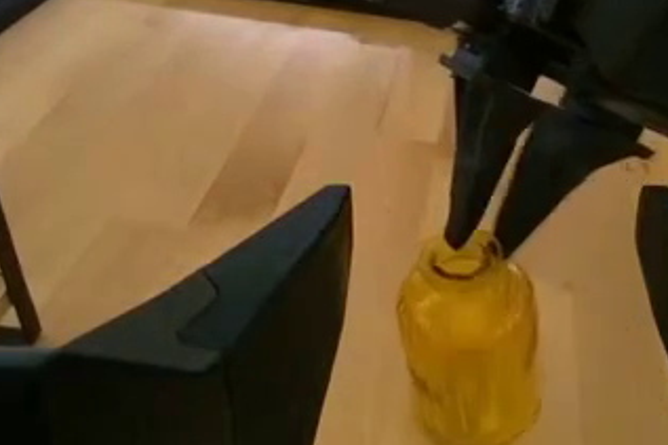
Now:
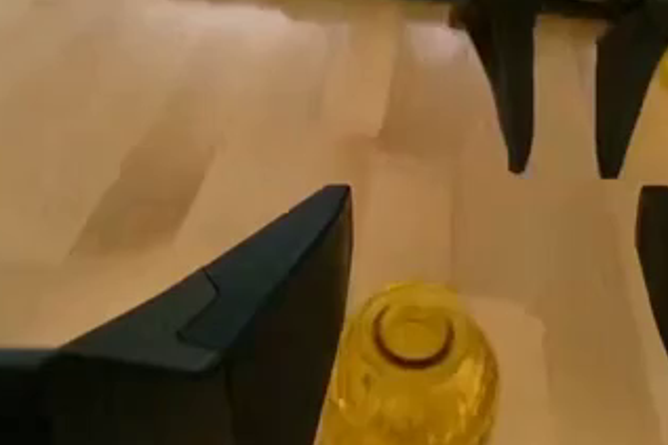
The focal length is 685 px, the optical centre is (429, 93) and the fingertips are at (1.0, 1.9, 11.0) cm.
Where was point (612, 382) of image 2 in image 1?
[629, 344]
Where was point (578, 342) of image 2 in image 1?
[602, 312]
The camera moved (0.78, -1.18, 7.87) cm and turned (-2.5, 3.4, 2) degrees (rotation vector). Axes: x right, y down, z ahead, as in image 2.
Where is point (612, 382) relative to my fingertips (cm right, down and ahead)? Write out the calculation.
Same point in image 1: (629, 344)
Lens distortion: small
Without the rotation = (629, 344) rotated by (2.5, -3.4, -2) degrees = (591, 301)
Disparity in y = 301 - 382 = -81 px
Pixels from centre = 301 - 93 = 208 px
Depth = (focal length * move down - pixels from centre * move ahead) / disparity = (685 * (-1.18) - 208 * 7.87) / (-81) = (-808.3 - 1636.96) / (-81) = -2445.26 / (-81) = 30.2 cm
Right of the camera ~ 8.1 cm
Down from the camera ~ 12.9 cm
Offset = (right, down, depth) - fingertips = (8.1, 12.9, 30.2) - (1.0, 1.9, 11.0) = (7.1, 11.0, 19.2) cm
Between the fingers? no
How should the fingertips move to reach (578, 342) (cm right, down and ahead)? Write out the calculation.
Same point in image 1: (602, 312)
Lens distortion: small
Without the rotation = (602, 312) rotated by (2.5, -3.4, -2) degrees = (564, 272)
Disparity in y = 272 - 342 = -70 px
Pixels from centre = 272 - 93 = 179 px
Depth = (focal length * move down - pixels from centre * move ahead) / disparity = (685 * (-1.18) - 179 * 7.87) / (-70) = (-808.3 - 1408.73) / (-70) = -2217.03 / (-70) = 31.7 cm
Right of the camera = (x - centre x) * depth / focal length = (578 - 429) * 31.7 / 685 = 6.9 cm
Down from the camera = (y - centre y) * depth / focal length = (342 - 93) * 31.7 / 685 = 11.5 cm
Offset = (right, down, depth) - fingertips = (6.9, 11.5, 31.7) - (1.0, 1.9, 11.0) = (5.9, 9.6, 20.7) cm
Between the fingers? no
